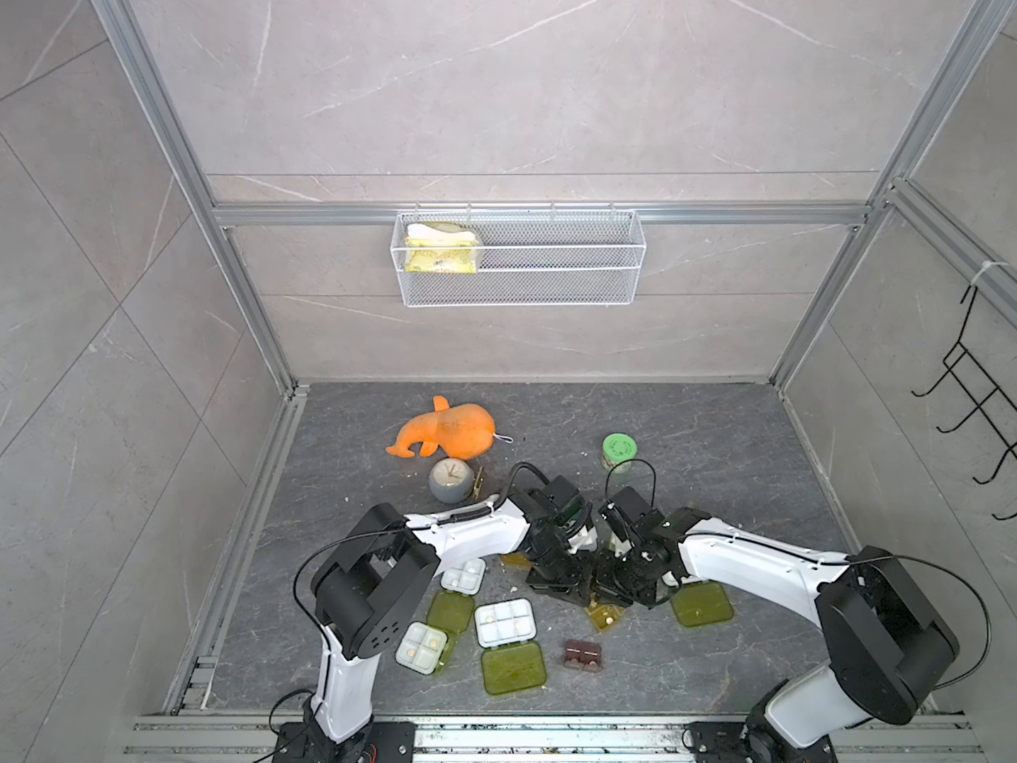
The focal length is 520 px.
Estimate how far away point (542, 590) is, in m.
0.808
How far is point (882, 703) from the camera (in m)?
0.451
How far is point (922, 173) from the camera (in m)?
0.857
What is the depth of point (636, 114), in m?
0.819
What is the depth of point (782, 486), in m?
1.050
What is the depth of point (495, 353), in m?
1.198
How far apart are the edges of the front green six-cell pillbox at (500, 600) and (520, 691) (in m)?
0.143
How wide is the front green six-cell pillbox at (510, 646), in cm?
9.0
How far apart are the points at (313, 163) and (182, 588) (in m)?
0.764
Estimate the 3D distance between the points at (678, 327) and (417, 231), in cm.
60.9
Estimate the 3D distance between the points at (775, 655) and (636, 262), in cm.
69.1
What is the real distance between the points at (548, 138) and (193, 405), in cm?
76.1
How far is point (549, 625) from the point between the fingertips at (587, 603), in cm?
7.8
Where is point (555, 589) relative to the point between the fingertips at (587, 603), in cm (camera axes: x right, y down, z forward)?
-5.8, -3.9, -5.3
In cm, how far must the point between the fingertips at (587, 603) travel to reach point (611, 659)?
9.6
